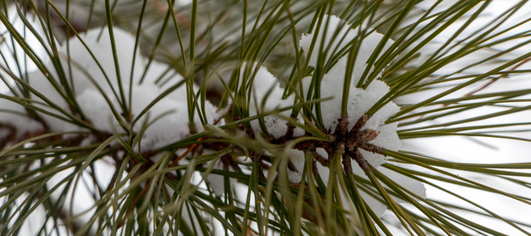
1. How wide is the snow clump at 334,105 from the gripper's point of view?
6.3 cm
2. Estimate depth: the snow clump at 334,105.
23.9 cm
